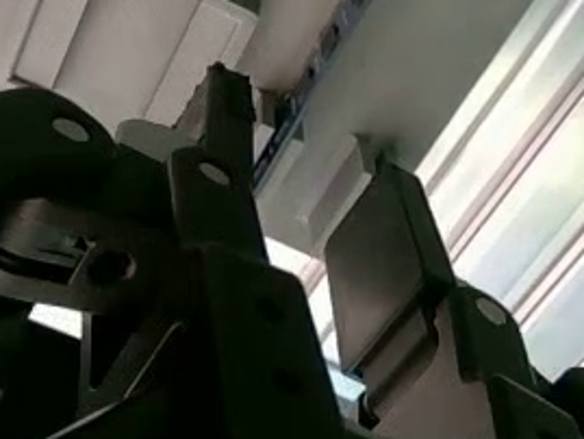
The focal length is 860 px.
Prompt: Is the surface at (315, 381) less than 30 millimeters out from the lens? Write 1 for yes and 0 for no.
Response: 0

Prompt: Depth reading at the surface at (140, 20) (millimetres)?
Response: Approximately 263 millimeters

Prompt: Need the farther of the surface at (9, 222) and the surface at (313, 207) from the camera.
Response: The surface at (313, 207)

